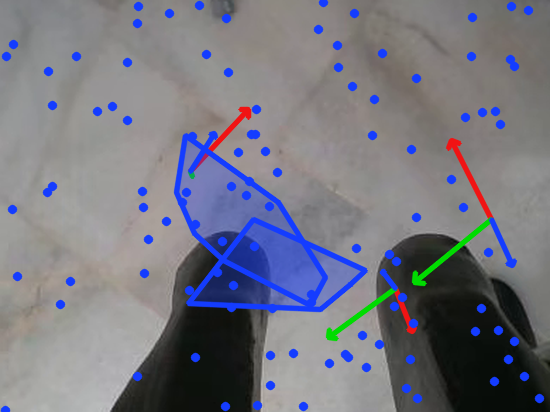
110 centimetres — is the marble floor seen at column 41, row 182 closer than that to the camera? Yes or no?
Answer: Yes
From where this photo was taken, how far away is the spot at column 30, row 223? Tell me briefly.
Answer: Roughly 72.9 centimetres.
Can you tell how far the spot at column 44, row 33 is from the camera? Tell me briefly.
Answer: It's 73.7 centimetres away.
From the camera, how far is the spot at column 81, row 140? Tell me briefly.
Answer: Maybe 71.8 centimetres.
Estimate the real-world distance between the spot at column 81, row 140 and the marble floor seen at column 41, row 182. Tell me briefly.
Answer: roughly 7.5 centimetres
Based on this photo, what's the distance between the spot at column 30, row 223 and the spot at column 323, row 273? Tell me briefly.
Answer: The distance is about 37.7 centimetres.
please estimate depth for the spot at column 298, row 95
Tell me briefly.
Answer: The spot at column 298, row 95 sits about 66.4 centimetres away.
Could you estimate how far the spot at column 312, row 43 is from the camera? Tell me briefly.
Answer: Approximately 66.4 centimetres.
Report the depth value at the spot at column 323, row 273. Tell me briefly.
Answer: That's 64.8 centimetres.
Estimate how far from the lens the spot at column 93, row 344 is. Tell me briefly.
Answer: The depth is 70.1 centimetres.
